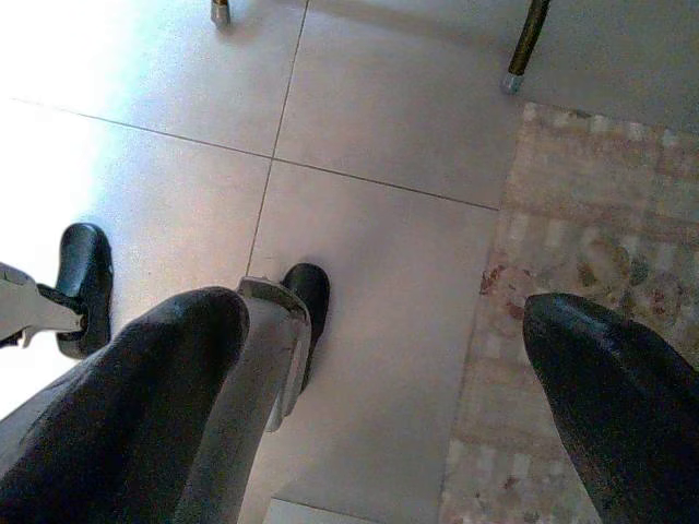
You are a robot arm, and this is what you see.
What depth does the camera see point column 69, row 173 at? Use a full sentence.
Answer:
The range from the camera to point column 69, row 173 is 0.608 m.
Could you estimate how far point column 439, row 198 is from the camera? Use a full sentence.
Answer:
Along the camera's viewing axis, point column 439, row 198 is 0.611 m out.
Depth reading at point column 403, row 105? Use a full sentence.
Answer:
Point column 403, row 105 has a depth from the camera of 0.599 m.
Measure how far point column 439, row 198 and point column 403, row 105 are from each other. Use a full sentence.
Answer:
The segment joining point column 439, row 198 and point column 403, row 105 has a length of 0.136 m.
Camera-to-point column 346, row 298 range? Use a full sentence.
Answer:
Judging by eye, point column 346, row 298 is 0.618 m from the camera.
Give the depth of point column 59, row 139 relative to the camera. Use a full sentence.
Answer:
Relative to the camera, point column 59, row 139 sits at a depth of 0.606 m.
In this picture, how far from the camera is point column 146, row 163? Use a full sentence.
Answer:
The estimated depth of point column 146, row 163 from the camera is 0.607 m.
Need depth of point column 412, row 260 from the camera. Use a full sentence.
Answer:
In camera coordinates, point column 412, row 260 has a depth of 0.616 m.
